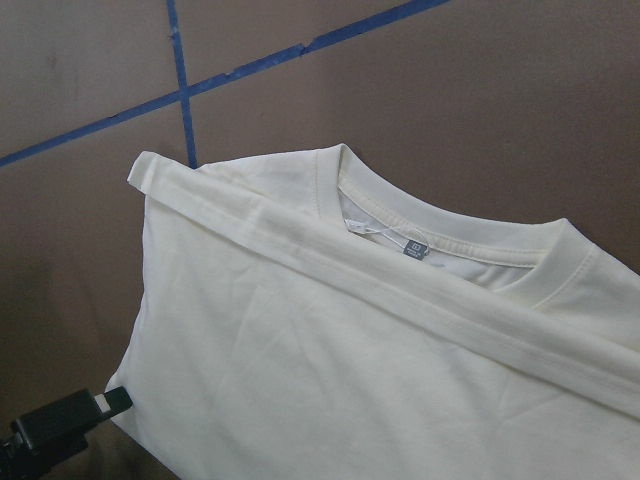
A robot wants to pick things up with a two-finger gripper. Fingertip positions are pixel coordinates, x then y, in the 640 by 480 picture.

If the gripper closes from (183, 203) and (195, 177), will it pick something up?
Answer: No

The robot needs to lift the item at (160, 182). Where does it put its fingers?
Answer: [[187, 229], [208, 161]]

